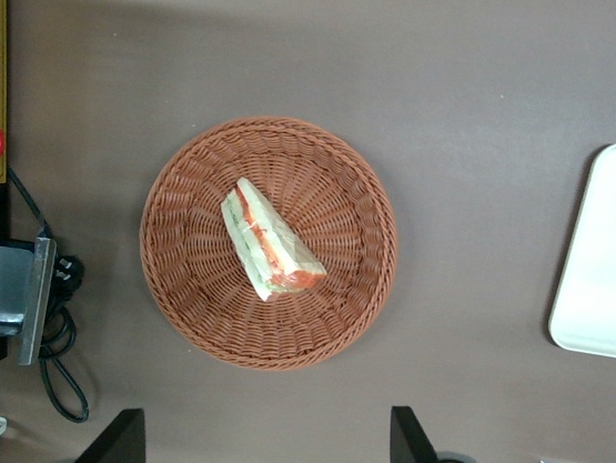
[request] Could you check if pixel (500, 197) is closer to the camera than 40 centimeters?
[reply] no
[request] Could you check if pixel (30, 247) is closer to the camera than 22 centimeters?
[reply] no
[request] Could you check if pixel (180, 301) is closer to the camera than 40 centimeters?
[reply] no
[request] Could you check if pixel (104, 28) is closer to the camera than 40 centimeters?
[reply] no
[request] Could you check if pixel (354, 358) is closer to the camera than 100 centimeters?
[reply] yes
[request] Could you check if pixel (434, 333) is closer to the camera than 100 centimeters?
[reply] yes
